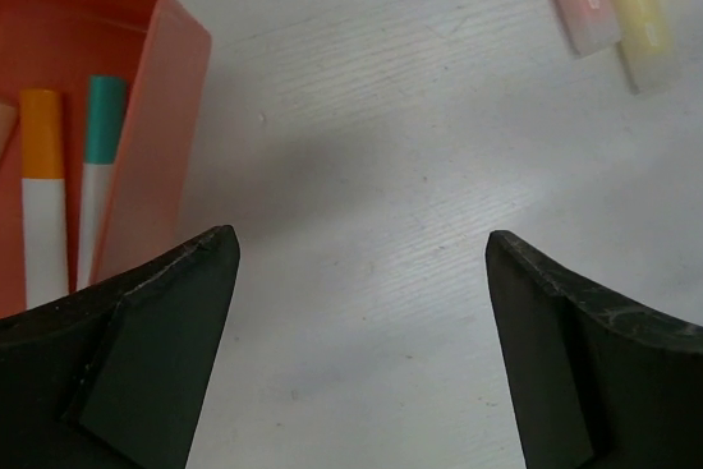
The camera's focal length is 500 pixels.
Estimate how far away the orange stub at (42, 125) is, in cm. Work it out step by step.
Physical size ~ 3.0 cm
Opposite edges: (42, 90), (42, 178)
Size in pixels = 178 - 90 = 88 px
Depth = focal length * physical size / size in pixels = 500 * 3.0 / 88 = 17.0 cm
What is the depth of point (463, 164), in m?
0.268
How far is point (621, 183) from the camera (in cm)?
27.7
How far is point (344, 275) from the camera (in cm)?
27.0
